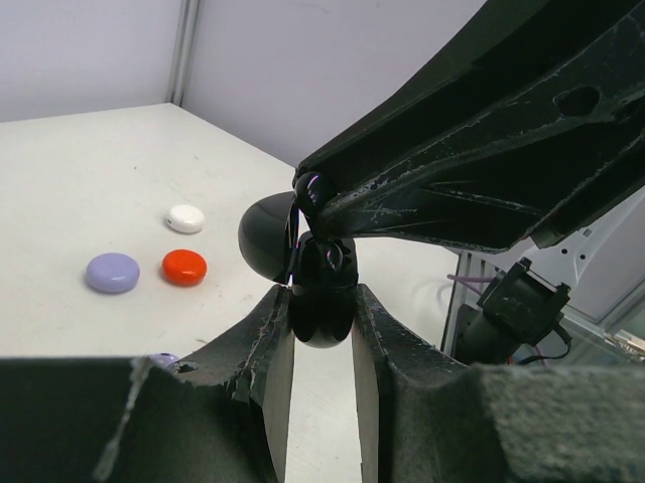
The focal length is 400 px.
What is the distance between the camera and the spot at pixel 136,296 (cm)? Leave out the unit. 40.6
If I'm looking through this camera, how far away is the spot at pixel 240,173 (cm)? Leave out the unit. 71.5
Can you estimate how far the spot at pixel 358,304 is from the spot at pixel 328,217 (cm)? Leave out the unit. 2.8
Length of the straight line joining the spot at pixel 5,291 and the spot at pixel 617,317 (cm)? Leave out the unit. 91.8
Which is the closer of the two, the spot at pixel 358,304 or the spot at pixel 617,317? spot at pixel 358,304
